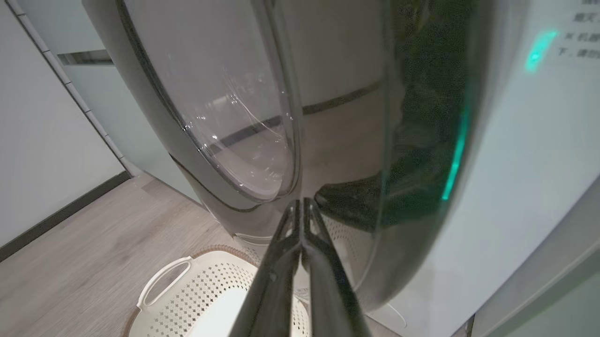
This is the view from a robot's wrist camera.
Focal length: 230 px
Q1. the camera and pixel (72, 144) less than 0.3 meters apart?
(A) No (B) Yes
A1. (A) No

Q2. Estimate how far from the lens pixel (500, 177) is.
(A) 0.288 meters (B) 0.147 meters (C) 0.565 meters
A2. (B) 0.147 meters

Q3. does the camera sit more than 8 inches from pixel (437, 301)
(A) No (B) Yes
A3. (B) Yes

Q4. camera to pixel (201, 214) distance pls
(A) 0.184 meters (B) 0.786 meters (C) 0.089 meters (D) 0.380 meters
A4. (B) 0.786 meters

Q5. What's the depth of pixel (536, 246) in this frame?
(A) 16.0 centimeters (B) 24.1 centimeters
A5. (A) 16.0 centimeters

